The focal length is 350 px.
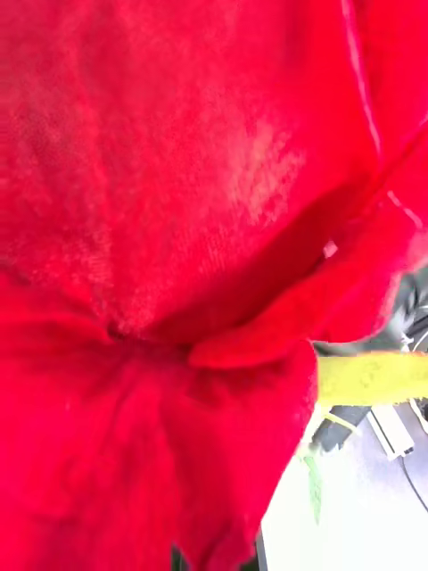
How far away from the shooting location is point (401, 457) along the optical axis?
197.0cm
